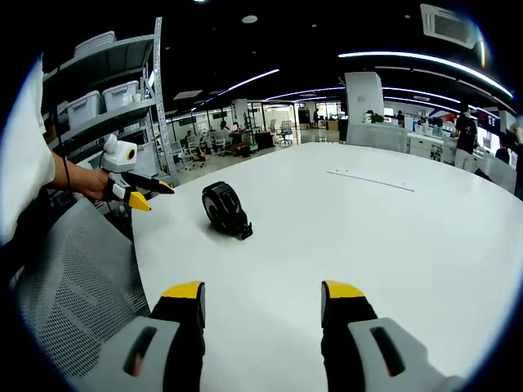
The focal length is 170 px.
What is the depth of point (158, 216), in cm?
41.3
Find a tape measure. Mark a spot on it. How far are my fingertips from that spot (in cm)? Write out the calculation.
Where the fingertips would meet: pixel (269, 280), depth: about 12.5 cm
Tape measure: pixel (225, 208), depth: about 27.8 cm
Ahead = object depth - fingertip depth = 27.8 - 12.5 = 15.3 cm
Right of the fingertips: about -6.8 cm
Down from the fingertips: about -5.1 cm
Total distance = sqrt(ahead^2 + right^2 + down^2) = sqrt(15.3^2 + (-6.8)^2 + (-5.1)^2) = 17.5 cm
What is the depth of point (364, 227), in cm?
26.1
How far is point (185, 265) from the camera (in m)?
0.237
